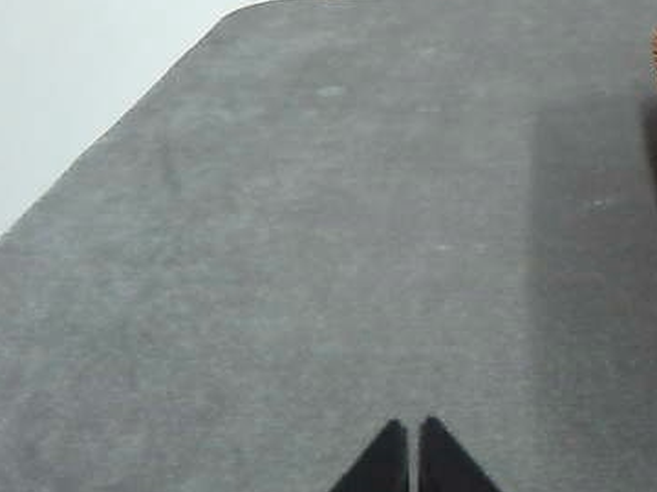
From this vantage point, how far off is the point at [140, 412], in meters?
0.314 m
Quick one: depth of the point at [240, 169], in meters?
0.470 m
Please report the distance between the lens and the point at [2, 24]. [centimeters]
80.3 cm
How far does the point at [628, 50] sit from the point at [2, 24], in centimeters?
56.6 cm
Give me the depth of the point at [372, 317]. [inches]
13.4 in
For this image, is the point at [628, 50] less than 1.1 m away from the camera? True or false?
true
